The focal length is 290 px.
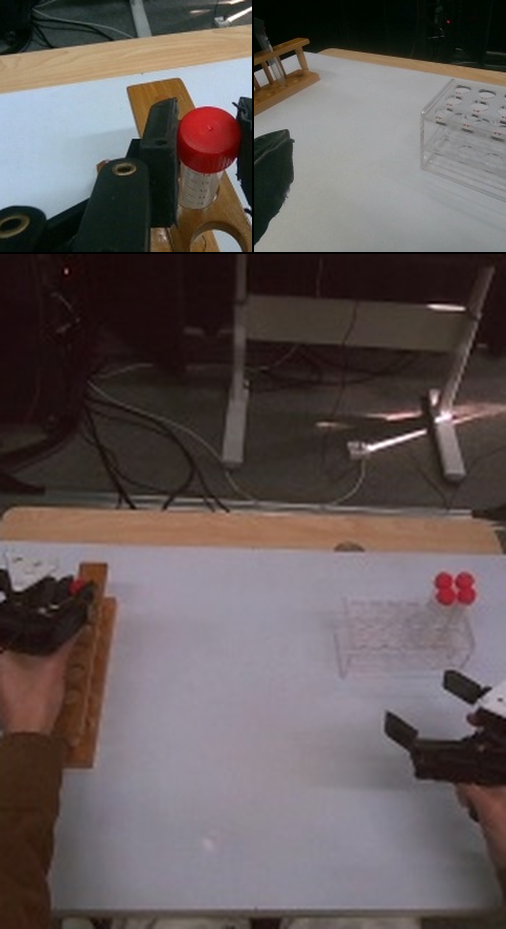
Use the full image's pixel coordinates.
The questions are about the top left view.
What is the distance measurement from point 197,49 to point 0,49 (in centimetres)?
127.1

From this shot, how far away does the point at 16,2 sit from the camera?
1.471m

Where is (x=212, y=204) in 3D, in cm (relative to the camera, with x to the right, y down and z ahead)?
(3.6, 3.3, 12.0)

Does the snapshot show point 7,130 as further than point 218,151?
Yes

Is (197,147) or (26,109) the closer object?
(197,147)

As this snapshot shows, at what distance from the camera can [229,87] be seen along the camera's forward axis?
0.291 meters

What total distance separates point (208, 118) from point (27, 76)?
0.316 m

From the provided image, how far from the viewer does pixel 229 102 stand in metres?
0.276

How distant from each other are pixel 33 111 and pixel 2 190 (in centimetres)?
8.2

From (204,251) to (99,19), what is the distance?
62.13 inches

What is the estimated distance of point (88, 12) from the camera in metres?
1.652

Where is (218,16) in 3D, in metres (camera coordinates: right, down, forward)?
(0.505, -0.598, 1.515)

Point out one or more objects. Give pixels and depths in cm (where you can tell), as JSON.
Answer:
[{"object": "wooden rack", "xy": [164, 96]}, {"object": "red-capped tube", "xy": [206, 154], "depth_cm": 7.9}]

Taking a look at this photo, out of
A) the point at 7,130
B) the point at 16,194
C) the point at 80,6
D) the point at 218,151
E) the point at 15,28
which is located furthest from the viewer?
the point at 80,6

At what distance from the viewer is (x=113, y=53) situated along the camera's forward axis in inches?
14.93

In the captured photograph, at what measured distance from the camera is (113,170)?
72 millimetres

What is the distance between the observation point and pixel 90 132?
271 mm

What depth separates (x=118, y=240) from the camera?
5.2 centimetres
